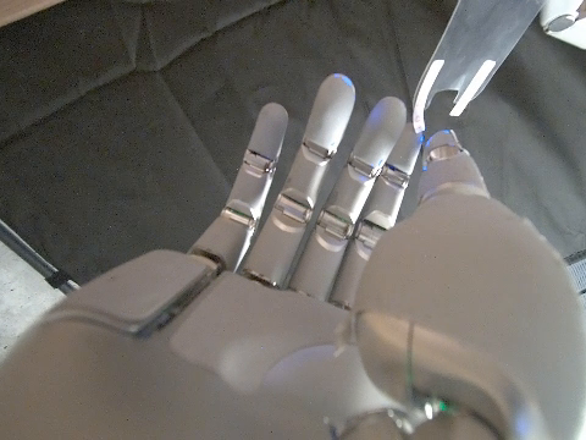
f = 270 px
Give me the depth of the point at (199, 201).
A: 0.267 m
B: 0.070 m
C: 0.137 m
D: 0.523 m
D
i need the depth for the point at (538, 56)
A: 0.227 m
B: 1.050 m
C: 0.105 m
D: 0.488 m
D
The point at (51, 99) and the point at (563, 203): which of them is farther from the lens?
A: the point at (563, 203)
B: the point at (51, 99)
A
Tell me if the point at (280, 99) is nearer to the camera than 0.3 m.
A: Yes
B: No
B
